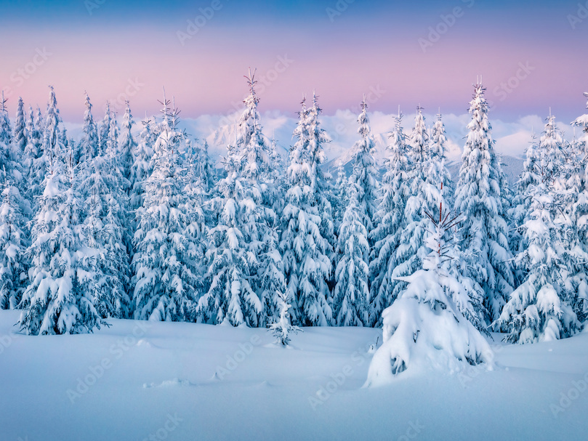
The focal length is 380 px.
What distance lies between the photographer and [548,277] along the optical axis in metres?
17.4

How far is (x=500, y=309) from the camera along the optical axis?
23.8 metres

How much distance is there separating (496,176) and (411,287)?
61.1ft

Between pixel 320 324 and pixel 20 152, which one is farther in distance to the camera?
pixel 20 152

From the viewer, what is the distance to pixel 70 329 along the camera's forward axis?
15414mm

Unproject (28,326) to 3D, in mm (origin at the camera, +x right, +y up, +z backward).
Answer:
(-10728, -4290, -15425)

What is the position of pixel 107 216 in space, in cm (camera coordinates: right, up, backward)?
(-1256, 30, -2567)

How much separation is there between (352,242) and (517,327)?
9.68 metres

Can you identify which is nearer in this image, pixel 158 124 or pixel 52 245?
pixel 52 245

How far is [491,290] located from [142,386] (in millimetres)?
21540

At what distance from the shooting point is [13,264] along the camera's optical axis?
2188 centimetres

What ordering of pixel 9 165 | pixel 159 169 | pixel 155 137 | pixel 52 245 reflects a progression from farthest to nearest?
pixel 155 137 → pixel 9 165 → pixel 159 169 → pixel 52 245

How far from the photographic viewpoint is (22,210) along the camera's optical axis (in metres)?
25.9

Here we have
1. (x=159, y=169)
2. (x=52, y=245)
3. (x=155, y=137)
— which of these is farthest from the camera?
(x=155, y=137)

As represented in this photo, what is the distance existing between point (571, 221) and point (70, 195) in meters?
23.3

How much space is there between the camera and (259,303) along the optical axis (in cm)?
2103

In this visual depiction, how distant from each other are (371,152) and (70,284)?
19.9 m

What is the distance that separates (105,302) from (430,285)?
586 inches

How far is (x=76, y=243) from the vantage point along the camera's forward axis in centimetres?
1587

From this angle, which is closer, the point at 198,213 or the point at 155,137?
the point at 198,213

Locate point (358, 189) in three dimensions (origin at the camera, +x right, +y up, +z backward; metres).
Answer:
(4.46, 2.15, -26.31)

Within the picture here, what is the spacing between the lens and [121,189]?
28699 mm

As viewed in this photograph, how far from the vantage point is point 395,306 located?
9.24 m
